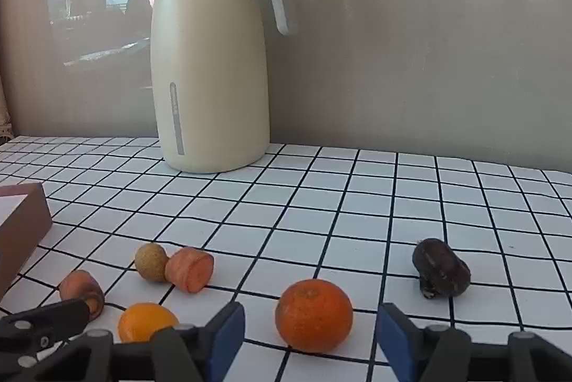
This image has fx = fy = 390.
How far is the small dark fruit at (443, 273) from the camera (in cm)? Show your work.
Physical span ≈ 3.8 cm
Edges: (433, 238), (450, 296)
Apparent span = √((450 - 433)² + (296 - 238)²) = 60 px
Depth = focal length × physical span / apparent span = 390 × 3.8 / 60 = 24.7 cm
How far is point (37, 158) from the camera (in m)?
0.488
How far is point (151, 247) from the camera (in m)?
0.256
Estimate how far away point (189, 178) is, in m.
0.411
